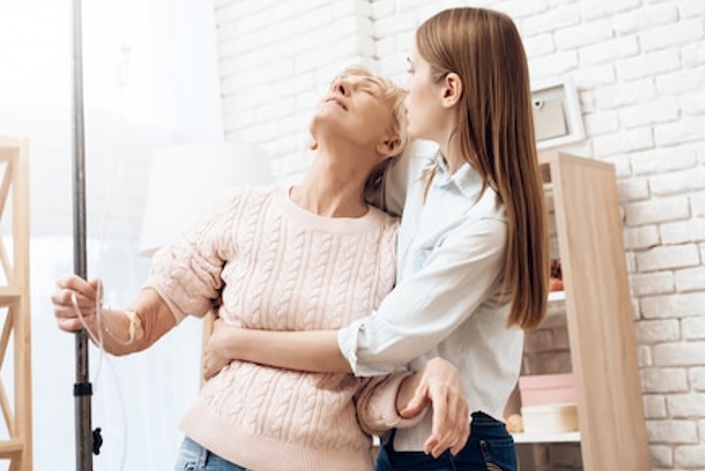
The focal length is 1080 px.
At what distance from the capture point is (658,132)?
3.14m

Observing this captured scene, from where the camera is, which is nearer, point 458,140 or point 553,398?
point 458,140

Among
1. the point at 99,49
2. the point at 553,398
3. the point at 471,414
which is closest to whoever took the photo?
the point at 471,414

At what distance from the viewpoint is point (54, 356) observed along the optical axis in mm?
3215

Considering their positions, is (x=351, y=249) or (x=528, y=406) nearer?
(x=351, y=249)

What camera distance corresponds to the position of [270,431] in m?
1.39

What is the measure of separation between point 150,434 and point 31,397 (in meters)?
0.64

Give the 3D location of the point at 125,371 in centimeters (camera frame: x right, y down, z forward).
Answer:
(-72, 43, 342)

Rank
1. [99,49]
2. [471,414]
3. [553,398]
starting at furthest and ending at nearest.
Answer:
[99,49] > [553,398] > [471,414]

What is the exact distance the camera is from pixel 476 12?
1450 millimetres

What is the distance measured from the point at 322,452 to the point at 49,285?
6.72 feet

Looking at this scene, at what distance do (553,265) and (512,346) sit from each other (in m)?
1.57

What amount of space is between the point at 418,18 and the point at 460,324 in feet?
8.11

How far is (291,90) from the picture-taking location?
3887 millimetres

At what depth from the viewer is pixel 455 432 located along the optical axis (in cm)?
127

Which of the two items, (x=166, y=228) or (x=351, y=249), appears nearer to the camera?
(x=351, y=249)

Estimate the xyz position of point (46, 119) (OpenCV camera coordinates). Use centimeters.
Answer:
(-95, -36, 332)

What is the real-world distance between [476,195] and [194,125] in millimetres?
2508

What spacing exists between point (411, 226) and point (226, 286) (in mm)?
274

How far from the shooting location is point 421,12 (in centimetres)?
368

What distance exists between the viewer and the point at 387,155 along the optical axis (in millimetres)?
1576

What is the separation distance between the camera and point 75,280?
1.37 m

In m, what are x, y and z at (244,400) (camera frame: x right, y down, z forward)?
(-0.14, 0.22, 1.42)
